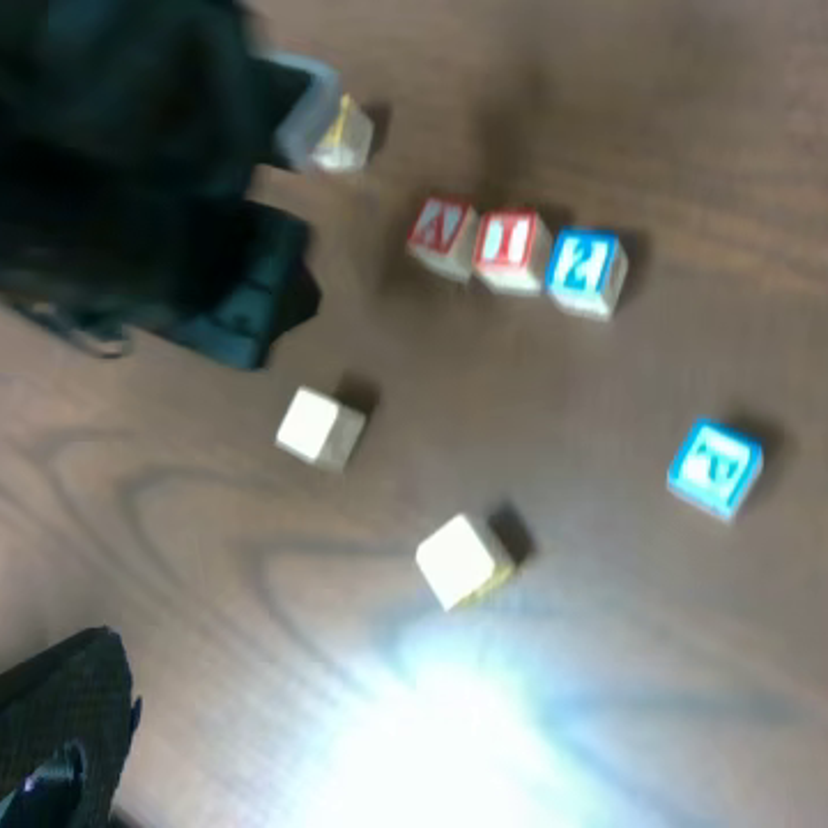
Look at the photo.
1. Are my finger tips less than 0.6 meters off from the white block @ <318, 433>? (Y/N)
Y
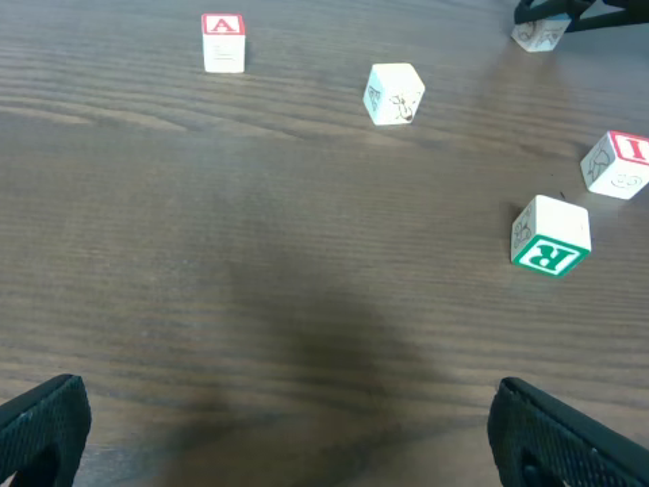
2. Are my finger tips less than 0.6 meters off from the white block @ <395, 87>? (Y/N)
Y
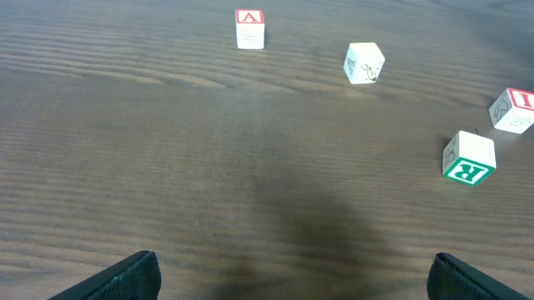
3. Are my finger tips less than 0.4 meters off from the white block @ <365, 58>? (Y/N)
Y
